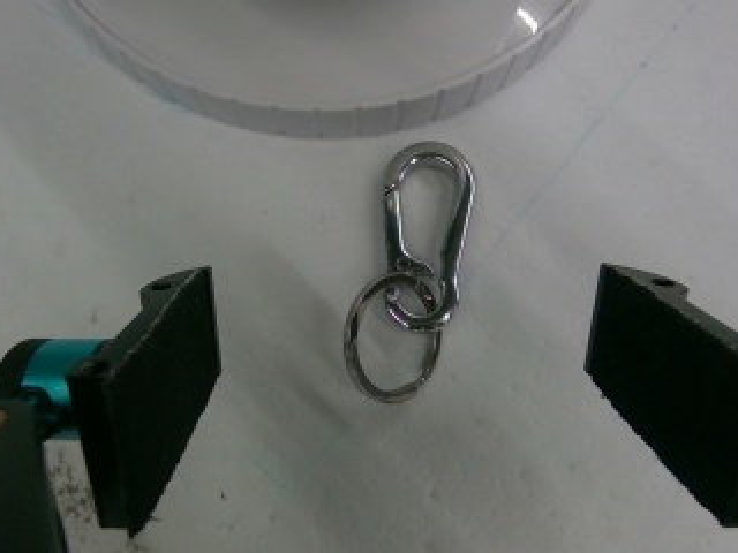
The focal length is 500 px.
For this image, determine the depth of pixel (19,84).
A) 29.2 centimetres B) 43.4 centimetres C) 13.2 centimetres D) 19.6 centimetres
C) 13.2 centimetres
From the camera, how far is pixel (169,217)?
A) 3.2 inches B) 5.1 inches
B) 5.1 inches
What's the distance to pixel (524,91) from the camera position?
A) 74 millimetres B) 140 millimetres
B) 140 millimetres
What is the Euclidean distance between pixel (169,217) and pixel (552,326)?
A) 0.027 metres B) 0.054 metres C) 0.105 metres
C) 0.105 metres
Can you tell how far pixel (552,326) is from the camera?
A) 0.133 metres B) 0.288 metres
A) 0.133 metres
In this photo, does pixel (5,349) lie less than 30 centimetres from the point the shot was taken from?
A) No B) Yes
B) Yes
